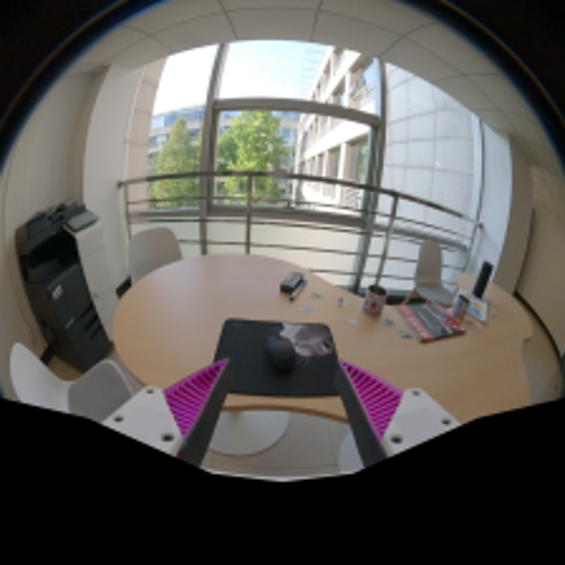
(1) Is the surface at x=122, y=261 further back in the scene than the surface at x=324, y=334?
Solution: Yep
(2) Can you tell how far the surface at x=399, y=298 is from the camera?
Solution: Maybe 2.22 m.
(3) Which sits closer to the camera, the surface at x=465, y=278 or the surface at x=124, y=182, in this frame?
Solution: the surface at x=465, y=278
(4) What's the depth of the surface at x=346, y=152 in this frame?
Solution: I'd estimate 1.67 m.
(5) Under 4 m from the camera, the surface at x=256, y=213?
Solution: Yep
